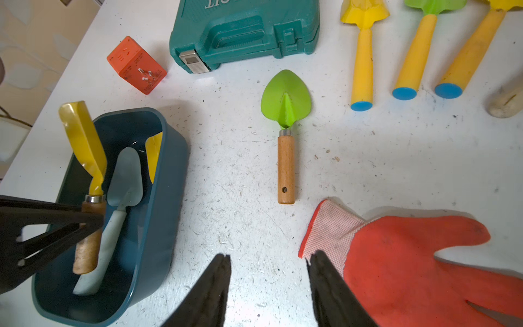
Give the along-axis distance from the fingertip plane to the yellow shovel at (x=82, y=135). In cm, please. 13 centimetres
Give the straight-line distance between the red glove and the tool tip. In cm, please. 17 centimetres
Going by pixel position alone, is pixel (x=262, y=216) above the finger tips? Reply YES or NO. YES
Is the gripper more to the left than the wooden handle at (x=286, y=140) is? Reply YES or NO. YES
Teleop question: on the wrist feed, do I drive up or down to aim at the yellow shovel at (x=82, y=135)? up
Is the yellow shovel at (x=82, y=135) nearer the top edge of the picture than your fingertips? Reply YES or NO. YES
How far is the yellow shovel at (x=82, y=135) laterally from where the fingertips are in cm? 20 centimetres left
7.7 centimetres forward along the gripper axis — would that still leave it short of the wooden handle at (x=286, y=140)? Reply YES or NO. YES
